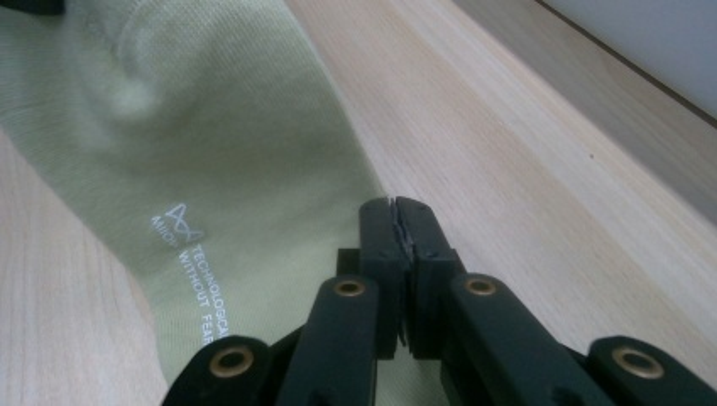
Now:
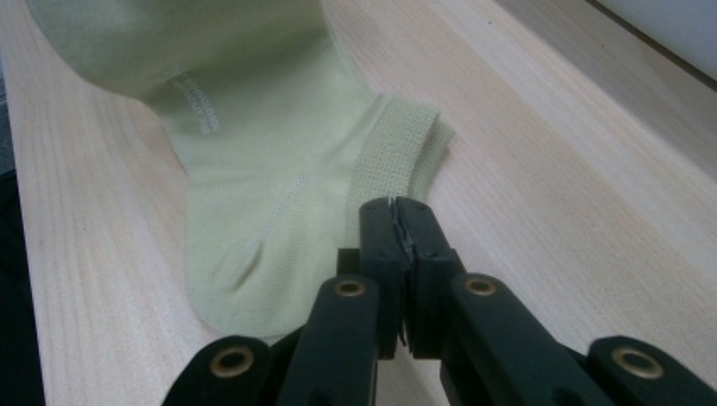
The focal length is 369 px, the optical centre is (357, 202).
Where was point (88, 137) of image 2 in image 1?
[75, 291]
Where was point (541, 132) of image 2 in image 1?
[683, 330]
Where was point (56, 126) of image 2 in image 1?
[37, 270]
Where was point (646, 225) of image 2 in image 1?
out of view
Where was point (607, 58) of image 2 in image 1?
out of view
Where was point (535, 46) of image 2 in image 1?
[652, 189]
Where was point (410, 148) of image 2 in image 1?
hidden
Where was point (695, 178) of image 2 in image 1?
out of view
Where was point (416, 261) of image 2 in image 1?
on the gripper
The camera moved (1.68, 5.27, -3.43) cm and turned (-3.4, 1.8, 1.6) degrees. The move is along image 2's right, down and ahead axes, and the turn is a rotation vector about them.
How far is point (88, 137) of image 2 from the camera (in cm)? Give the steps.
Same point in image 1: (75, 291)
Lens distortion: small
With the camera's turn undone = (75, 291) rotated by (3.4, -1.8, -1.6) degrees = (62, 278)
Parallax in y = 278 - 137 = 141 px
Pixels from centre = 278 - 202 = 76 px
Depth = (focal length * move down - pixels from centre * move ahead) / parallax = (369 * 5.27 - 76 * (-3.43)) / 141 = (1944.63 - (-260.68)) / 141 = 2205.31 / 141 = 15.6 cm
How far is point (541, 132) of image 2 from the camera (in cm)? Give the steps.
Same point in image 1: (683, 330)
Lens distortion: small
With the camera's turn undone = (683, 330) rotated by (3.4, -1.8, -1.6) degrees = (660, 294)
Parallax in y = 294 - 132 = 162 px
Pixels from centre = 294 - 202 = 92 px
Depth = (focal length * move down - pixels from centre * move ahead) / parallax = (369 * 5.27 - 92 * (-3.43)) / 162 = (1944.63 - (-315.56)) / 162 = 2260.19 / 162 = 14.0 cm
